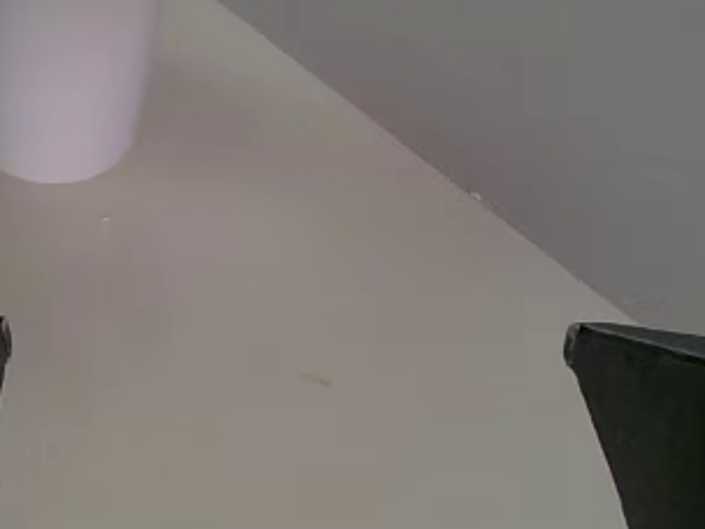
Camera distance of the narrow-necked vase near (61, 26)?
approx. 31.2 centimeters
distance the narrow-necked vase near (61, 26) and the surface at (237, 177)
approx. 11.2 centimeters
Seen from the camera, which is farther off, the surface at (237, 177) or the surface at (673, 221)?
the surface at (673, 221)
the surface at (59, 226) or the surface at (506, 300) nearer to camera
the surface at (59, 226)
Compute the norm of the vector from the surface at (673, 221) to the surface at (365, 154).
approx. 16.1 centimeters
